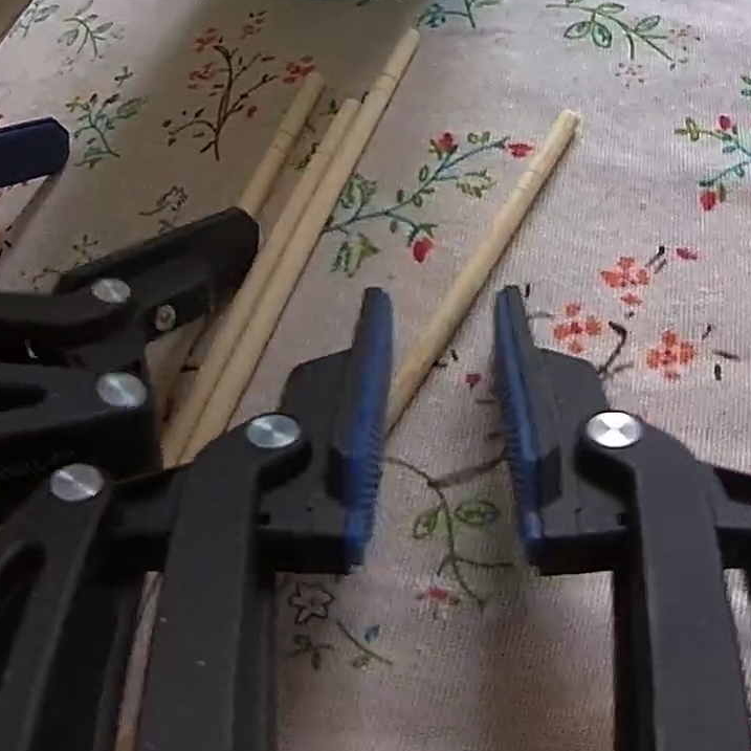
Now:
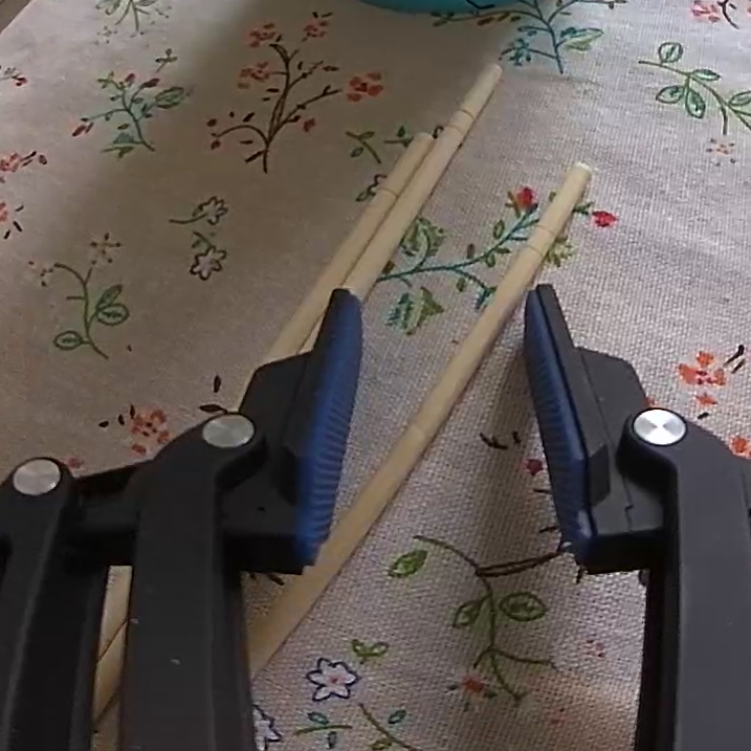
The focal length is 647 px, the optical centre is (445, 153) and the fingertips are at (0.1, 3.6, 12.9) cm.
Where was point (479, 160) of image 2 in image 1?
[403, 116]
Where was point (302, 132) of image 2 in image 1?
[246, 118]
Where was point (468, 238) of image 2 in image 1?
[397, 184]
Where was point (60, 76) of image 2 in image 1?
[32, 107]
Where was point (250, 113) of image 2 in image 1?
[200, 109]
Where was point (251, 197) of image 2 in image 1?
[207, 182]
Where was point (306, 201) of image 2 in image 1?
[254, 177]
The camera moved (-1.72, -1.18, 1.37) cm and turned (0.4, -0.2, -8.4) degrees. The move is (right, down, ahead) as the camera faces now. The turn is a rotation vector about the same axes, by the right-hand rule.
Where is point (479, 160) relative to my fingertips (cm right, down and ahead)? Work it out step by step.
Same point in image 1: (403, 116)
Lens distortion: small
With the camera's turn undone = (403, 116) rotated by (-0.4, 0.2, 8.4) degrees = (411, 115)
Parallax in x = 411 − 479 = -68 px
Pixels from centre = 411 − 445 = -34 px
Depth = (focal length × move right − pixels from centre × move ahead) / parallax = (647 × (-1.72) − (-34) × 1.37) / (-68) = (-1112.84 − (-46.58)) / (-68) = -1066.26 / (-68) = 15.7 cm
Right of the camera = (x − centre x) × depth / focal length = (479 − 445) × 15.7 / 647 = 0.8 cm
Down from the camera = (y − centre y) × depth / focal length = (160 − 153) × 15.7 / 647 = 0.2 cm
Offset = (right, down, depth) − fingertips = (0.8, 0.2, 15.7) − (0.1, 3.6, 12.9) = (0.7, -3.4, 2.8) cm
If I closed now, would that point be between the fingertips? no
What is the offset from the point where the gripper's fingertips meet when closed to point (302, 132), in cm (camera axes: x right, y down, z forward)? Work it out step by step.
Same point in image 1: (246, 118)
Lens distortion: too large to triangulate
Estimated depth ≈ 16.7 cm
Right of the camera = (x − centre x) × depth / focal length = (302 − 445) × 16.7 / 647 = -3.7 cm
Down from the camera = (y − centre y) × depth / focal length = (132 − 153) × 16.7 / 647 = -0.5 cm
Offset = (right, down, depth) − fingertips = (-3.7, -0.5, 16.7) − (0.1, 3.6, 12.9) = (-3.8, -4.1, 3.8) cm
If I closed now, would that point be between the fingertips? no
